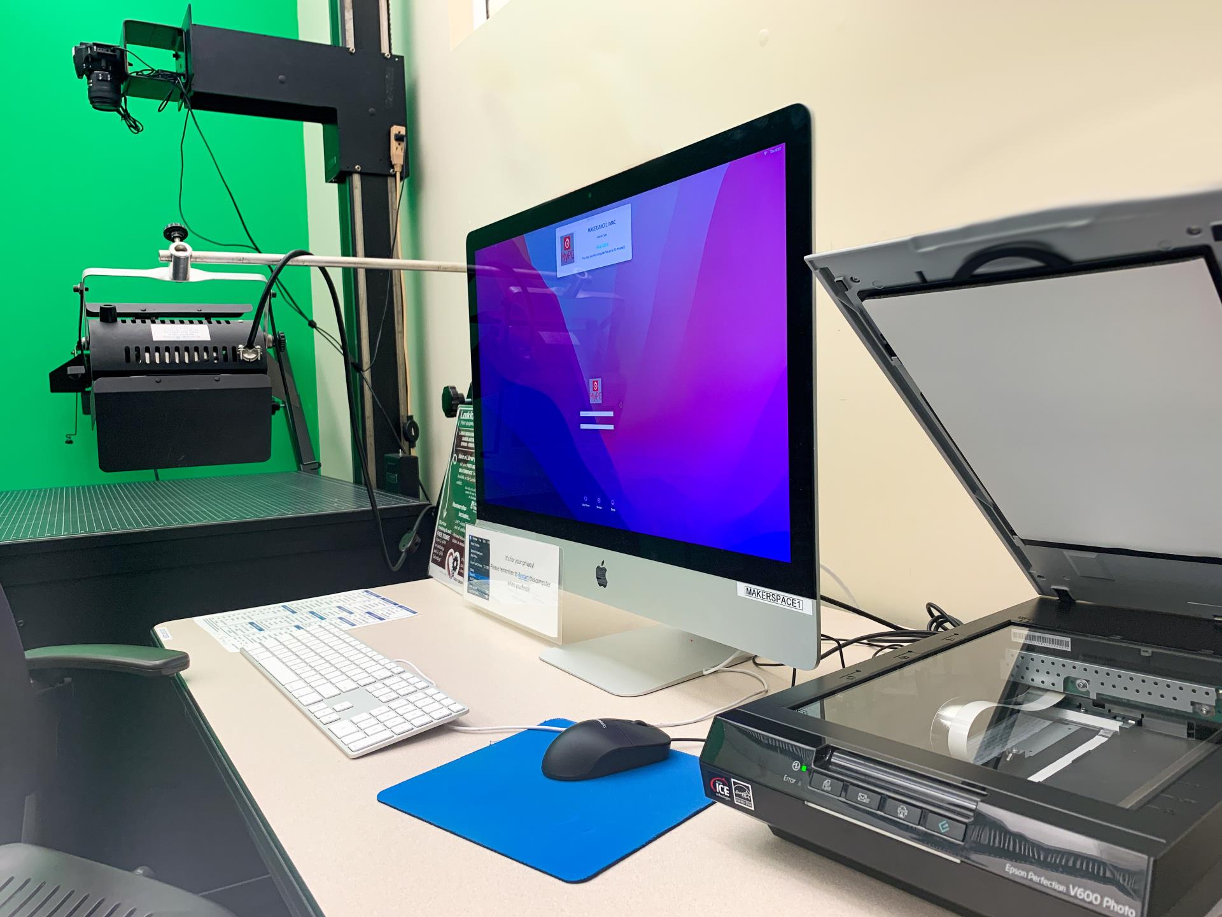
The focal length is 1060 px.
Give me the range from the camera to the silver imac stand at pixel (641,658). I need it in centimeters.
109.7 centimeters

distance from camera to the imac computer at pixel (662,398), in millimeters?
990 millimeters

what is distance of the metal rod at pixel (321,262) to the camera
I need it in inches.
56.2 inches

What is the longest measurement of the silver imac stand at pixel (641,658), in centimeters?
21.1 centimeters

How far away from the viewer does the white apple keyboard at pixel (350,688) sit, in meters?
1.026 meters

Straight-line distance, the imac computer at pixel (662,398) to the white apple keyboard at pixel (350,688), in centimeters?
40.9 centimeters

